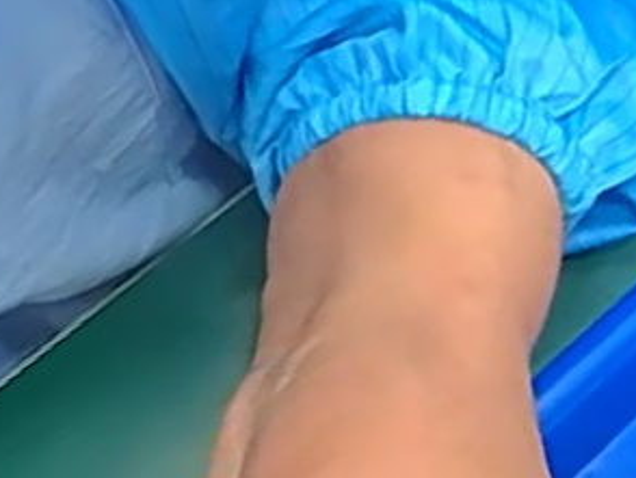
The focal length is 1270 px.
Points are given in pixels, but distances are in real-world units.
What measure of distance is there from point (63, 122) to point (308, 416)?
0.092 metres

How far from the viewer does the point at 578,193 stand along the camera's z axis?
269 millimetres

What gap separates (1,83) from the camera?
0.235 meters

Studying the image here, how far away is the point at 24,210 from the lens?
25.8cm

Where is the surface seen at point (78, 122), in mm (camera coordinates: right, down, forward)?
(-49, -24, 259)

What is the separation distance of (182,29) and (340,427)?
0.324 ft

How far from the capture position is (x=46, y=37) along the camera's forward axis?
0.240m

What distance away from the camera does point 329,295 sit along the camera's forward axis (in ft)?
0.744

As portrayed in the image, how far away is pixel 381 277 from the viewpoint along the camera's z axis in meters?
0.222

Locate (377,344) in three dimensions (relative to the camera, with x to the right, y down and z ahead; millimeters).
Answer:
(10, 17, 208)

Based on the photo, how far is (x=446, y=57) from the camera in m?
0.262

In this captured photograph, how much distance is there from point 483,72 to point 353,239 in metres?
0.049

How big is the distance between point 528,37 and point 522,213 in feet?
0.129

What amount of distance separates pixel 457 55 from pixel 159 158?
0.078m

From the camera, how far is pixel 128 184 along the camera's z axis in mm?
292

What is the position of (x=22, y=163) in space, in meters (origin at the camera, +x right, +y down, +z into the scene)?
(-0.059, -0.015, 0.251)

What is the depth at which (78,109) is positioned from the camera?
0.841 ft
